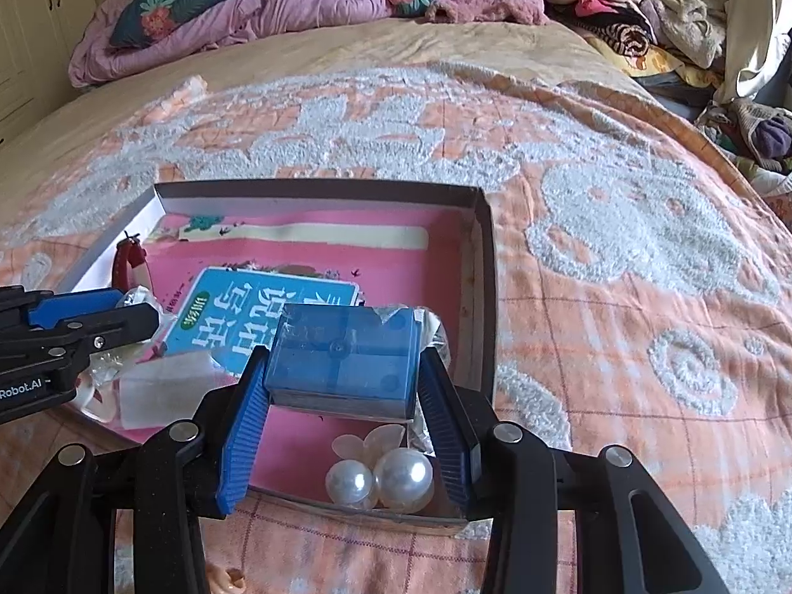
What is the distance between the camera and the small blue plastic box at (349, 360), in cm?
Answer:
Estimated at 10.2 centimetres.
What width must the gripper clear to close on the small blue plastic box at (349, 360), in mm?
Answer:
I'd say 40 millimetres.
